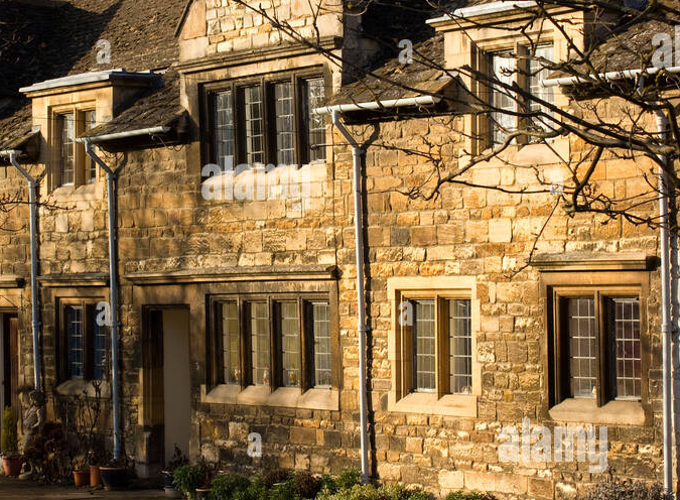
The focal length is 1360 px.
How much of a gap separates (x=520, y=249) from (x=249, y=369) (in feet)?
16.7

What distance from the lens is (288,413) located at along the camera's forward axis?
1798 centimetres

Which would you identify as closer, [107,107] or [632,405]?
[632,405]

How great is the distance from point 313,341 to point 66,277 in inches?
204

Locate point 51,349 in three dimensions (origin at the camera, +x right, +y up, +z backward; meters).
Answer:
(-4.68, -1.62, -21.89)

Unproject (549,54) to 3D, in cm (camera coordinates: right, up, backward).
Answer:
(242, 225, -1585)

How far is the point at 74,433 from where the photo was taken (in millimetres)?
21355

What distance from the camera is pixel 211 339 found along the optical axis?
1918 cm

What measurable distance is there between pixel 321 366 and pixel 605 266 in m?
4.75

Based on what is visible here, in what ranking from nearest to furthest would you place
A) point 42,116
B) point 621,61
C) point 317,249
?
point 621,61
point 317,249
point 42,116

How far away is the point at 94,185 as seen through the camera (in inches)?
830

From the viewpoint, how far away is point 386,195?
16763mm

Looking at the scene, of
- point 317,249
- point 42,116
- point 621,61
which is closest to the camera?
point 621,61

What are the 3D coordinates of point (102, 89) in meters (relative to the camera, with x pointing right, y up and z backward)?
(-3.67, 2.48, -20.75)

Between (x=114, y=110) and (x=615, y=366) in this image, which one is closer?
(x=615, y=366)

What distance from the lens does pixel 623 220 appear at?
14839 mm

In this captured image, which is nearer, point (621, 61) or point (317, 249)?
point (621, 61)

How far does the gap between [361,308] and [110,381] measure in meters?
5.66

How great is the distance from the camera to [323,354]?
17996 mm

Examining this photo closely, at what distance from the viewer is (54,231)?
2180 centimetres

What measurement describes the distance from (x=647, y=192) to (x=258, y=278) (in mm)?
6069

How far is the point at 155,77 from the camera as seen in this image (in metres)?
20.8

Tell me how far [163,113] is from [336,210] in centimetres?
362
